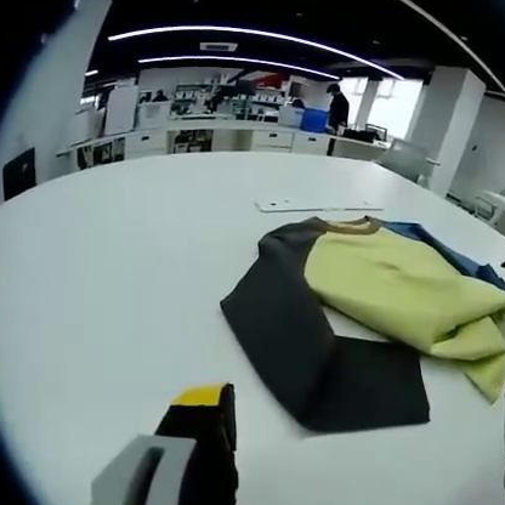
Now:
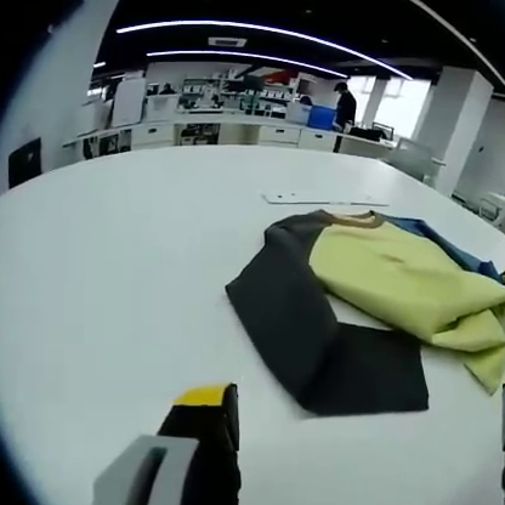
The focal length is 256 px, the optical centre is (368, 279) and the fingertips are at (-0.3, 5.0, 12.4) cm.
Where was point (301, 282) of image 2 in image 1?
[296, 294]
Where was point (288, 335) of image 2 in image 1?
[284, 351]
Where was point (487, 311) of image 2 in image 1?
[486, 318]
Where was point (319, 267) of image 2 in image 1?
[314, 278]
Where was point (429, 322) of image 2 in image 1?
[427, 331]
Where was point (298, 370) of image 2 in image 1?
[295, 385]
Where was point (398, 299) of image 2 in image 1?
[396, 308]
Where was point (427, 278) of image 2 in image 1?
[425, 285]
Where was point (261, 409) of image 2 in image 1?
[258, 426]
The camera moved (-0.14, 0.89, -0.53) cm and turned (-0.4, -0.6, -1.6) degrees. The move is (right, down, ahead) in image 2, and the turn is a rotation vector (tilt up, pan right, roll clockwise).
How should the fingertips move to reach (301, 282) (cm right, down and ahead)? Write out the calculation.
Match in image 1: (296, 294)
Lens distortion: small
Corrected for the turn = (296, 294) rotated by (0.4, 0.6, 1.6) degrees = (299, 290)
Shift in y = 290 - 282 = 8 px, too small to triangulate
Depth ≈ 25.0 cm
Right of the camera = (x - centre x) * depth / focal length = (301 - 368) * 25.0 / 256 = -6.5 cm
Down from the camera = (y - centre y) * depth / focal length = (282 - 279) * 25.0 / 256 = 0.3 cm
Offset = (right, down, depth) - fingertips = (-6.5, 0.3, 25.0) - (-0.3, 5.0, 12.4) = (-6.2, -4.7, 12.6) cm
Between the fingers? no
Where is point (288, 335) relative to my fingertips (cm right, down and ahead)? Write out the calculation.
Match in image 1: (284, 351)
Lens distortion: too large to triangulate
Depth ≈ 19.5 cm
Right of the camera ≈ -6.4 cm
Down from the camera ≈ 4.5 cm
Offset = (right, down, depth) - fingertips = (-6.4, 4.5, 19.5) - (-0.3, 5.0, 12.4) = (-6.1, -0.5, 7.1) cm
Between the fingers? no
